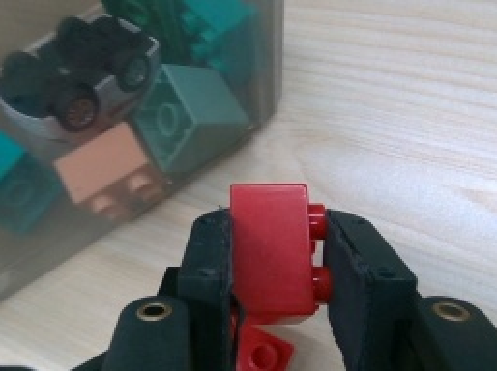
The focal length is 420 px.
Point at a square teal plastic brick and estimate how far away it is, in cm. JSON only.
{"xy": [190, 122], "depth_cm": 15.3}
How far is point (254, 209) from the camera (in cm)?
10.1
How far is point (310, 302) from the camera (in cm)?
9.3
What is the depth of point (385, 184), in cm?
17.4
